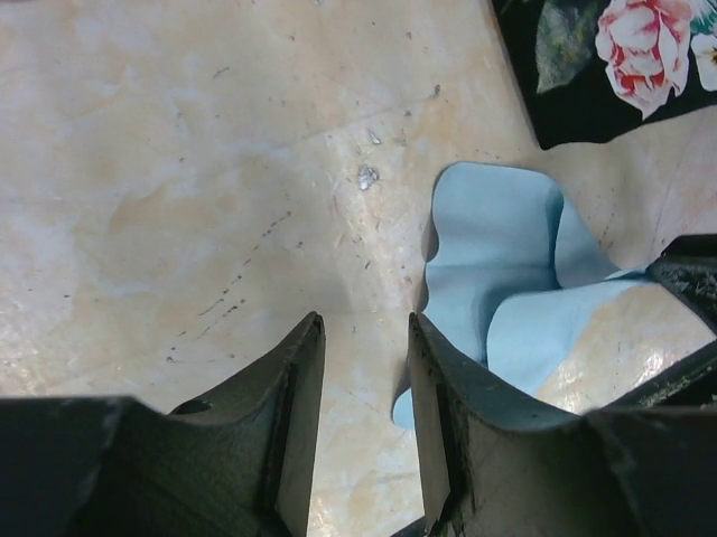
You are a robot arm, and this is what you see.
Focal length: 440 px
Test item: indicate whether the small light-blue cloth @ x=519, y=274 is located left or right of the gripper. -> Right
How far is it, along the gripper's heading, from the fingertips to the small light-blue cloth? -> 4.6 cm
